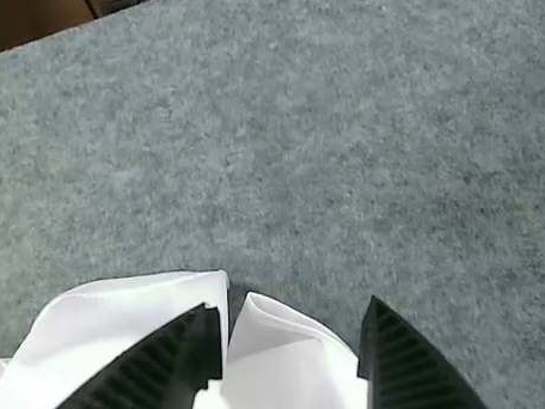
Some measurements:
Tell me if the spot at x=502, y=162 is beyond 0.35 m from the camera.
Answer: No.
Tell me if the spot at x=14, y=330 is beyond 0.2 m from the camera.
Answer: Yes.
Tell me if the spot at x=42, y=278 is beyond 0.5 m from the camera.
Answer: No.
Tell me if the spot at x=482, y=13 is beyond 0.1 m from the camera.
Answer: Yes.
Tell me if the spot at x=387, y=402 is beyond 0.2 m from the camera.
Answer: No.
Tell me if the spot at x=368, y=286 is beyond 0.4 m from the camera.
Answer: No.
